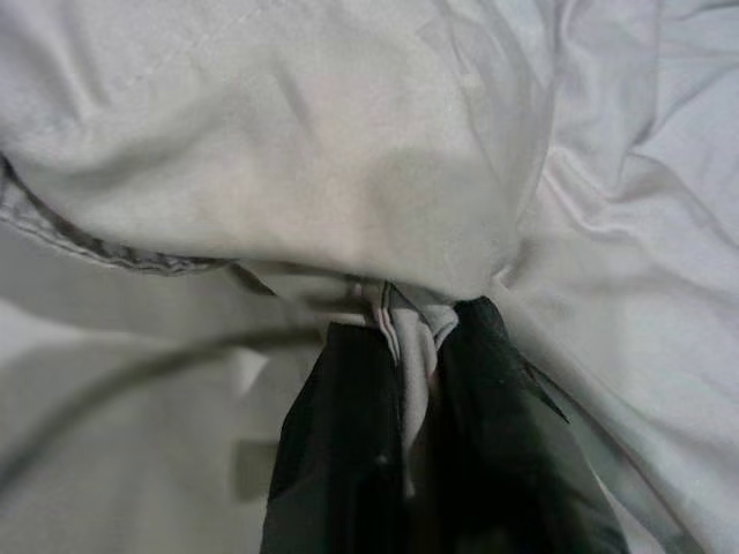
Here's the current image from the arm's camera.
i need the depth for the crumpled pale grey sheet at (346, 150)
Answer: about 7.1 cm
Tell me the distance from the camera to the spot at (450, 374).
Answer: about 6.6 cm
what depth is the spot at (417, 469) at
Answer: about 6.5 cm
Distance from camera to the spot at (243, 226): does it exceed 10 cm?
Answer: nope
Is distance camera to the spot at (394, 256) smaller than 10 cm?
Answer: yep
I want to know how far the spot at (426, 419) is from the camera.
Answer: about 6.7 cm
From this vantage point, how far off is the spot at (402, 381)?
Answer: about 6.9 cm
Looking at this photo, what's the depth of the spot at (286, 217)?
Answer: about 6.9 cm
